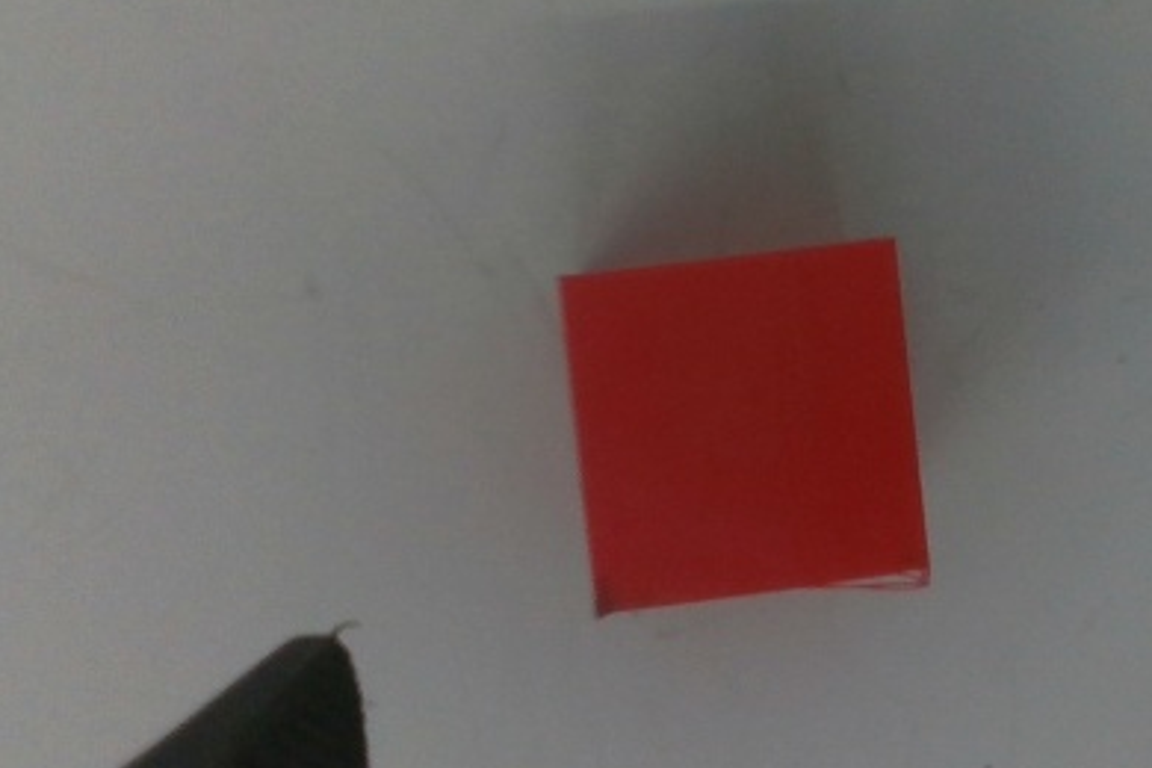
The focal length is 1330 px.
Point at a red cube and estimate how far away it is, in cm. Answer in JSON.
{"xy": [739, 423], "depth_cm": 18.7}
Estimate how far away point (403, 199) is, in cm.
23.4
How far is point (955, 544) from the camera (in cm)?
24.3
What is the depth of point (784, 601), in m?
0.242
